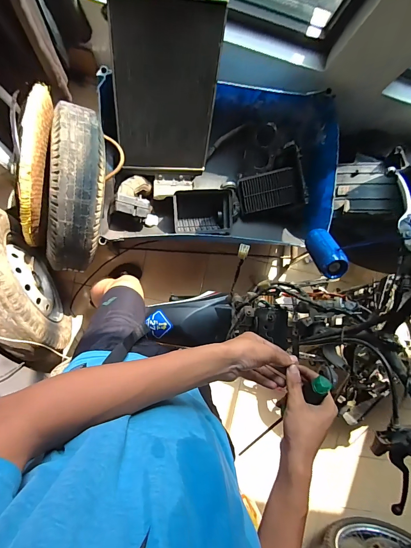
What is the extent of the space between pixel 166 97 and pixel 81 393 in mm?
1212

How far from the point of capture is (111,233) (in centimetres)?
127.6

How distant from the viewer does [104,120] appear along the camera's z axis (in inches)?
49.80

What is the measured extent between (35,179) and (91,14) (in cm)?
83.9

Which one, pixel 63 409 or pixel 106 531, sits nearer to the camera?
pixel 106 531

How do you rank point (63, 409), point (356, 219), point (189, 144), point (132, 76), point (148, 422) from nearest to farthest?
point (63, 409) → point (148, 422) → point (132, 76) → point (189, 144) → point (356, 219)

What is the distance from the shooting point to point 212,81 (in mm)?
1206

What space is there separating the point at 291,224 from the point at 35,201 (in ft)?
3.468

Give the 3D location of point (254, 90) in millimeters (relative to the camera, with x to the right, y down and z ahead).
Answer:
(197, -739, 1377)

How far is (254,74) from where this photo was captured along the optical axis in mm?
1352

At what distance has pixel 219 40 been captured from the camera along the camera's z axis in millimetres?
1123

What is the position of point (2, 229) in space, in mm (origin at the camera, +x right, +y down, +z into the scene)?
(-686, -143, 1004)

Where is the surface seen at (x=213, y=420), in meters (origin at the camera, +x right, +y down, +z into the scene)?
(0.012, 0.231, 0.447)

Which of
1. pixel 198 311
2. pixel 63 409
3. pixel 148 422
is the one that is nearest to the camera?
pixel 63 409

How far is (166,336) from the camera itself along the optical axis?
891mm

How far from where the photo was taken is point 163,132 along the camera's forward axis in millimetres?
1300

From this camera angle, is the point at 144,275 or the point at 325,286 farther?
the point at 144,275

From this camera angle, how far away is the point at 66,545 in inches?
5.90

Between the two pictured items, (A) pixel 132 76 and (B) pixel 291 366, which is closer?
(B) pixel 291 366

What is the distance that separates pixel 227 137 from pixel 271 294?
936 mm

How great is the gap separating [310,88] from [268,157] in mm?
288

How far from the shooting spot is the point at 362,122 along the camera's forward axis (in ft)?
4.683

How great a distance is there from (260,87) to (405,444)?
1.364 metres
